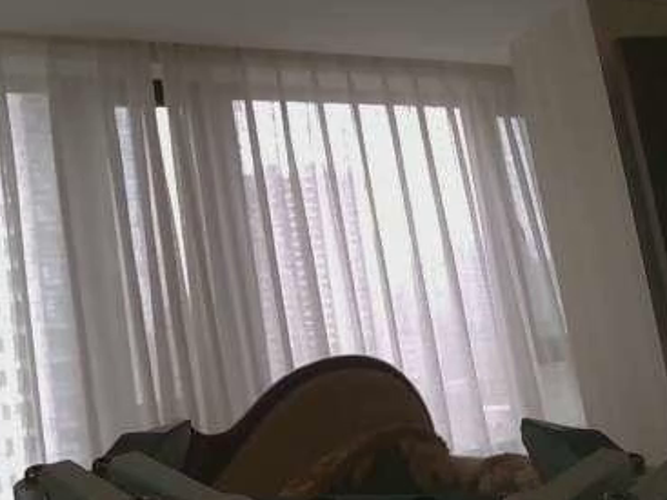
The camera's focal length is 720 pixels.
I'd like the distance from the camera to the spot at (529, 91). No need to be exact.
around 286 centimetres
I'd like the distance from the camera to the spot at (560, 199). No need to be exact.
around 276 centimetres
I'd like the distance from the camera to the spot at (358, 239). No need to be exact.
around 301 centimetres
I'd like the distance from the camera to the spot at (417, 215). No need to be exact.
around 317 centimetres
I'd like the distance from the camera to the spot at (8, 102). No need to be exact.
around 244 centimetres
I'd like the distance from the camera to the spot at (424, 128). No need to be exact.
around 330 centimetres
